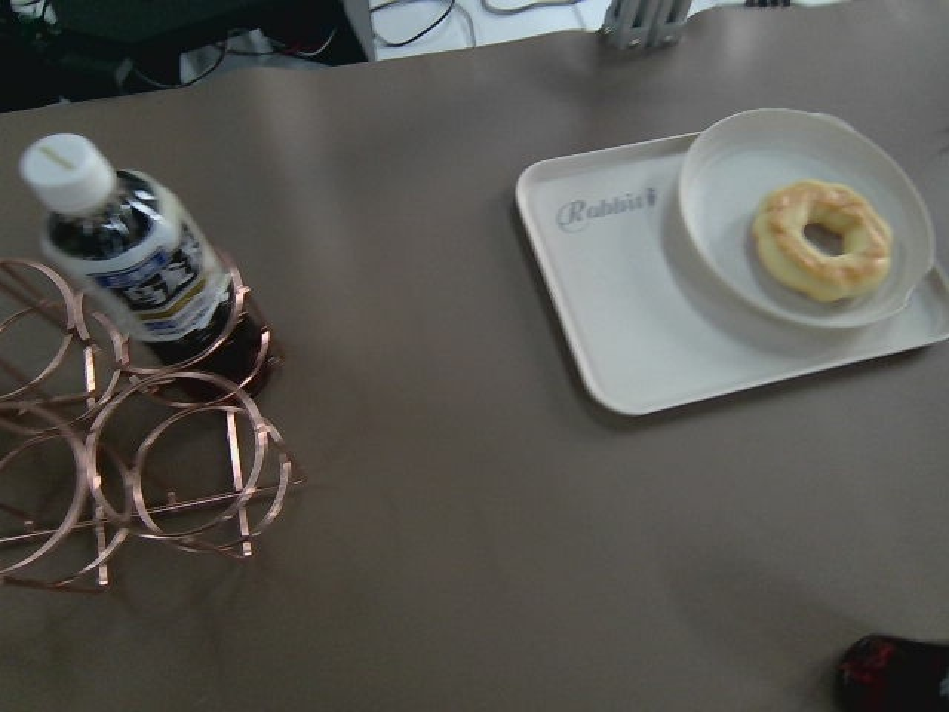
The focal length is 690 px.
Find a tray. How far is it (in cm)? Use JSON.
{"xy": [660, 340], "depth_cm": 52.1}
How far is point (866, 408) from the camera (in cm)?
51.6
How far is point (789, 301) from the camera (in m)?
0.535
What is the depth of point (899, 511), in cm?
48.2
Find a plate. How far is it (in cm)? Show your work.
Position in the image: (756, 152)
Edges: (697, 139), (909, 295)
Size in pixels = √((909 − 697)² + (295 − 139)²) = 263 px
Actual size ≈ 21.3 cm
Distance = focal length × actual size ÷ size in pixels = 690 × 21.3 ÷ 263 = 55.9 cm
